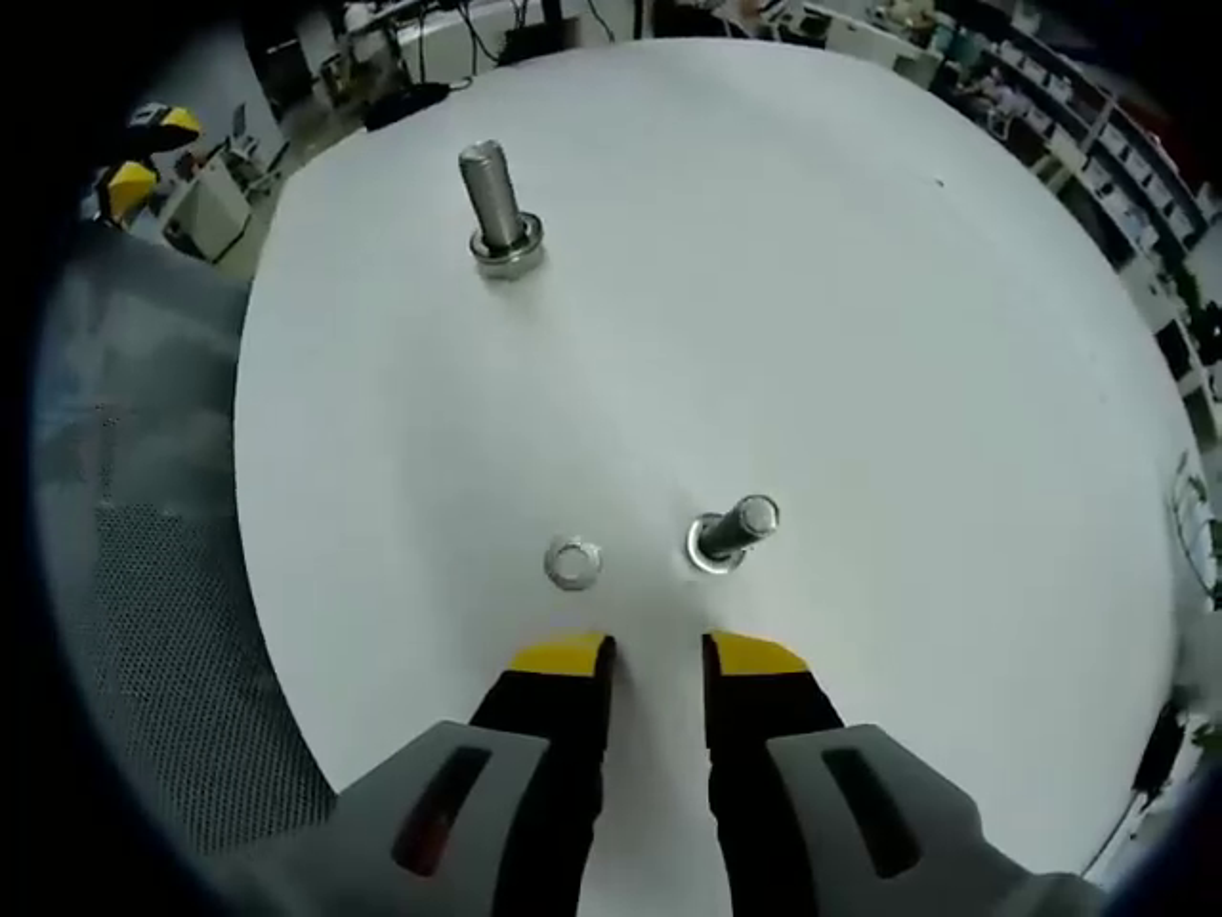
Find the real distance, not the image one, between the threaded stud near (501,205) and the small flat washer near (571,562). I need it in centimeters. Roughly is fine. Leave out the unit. 15
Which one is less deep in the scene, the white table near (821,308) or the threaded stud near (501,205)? threaded stud
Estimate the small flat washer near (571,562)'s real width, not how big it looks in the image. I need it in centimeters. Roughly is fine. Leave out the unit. 2
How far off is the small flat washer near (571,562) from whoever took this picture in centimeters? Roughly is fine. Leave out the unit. 14
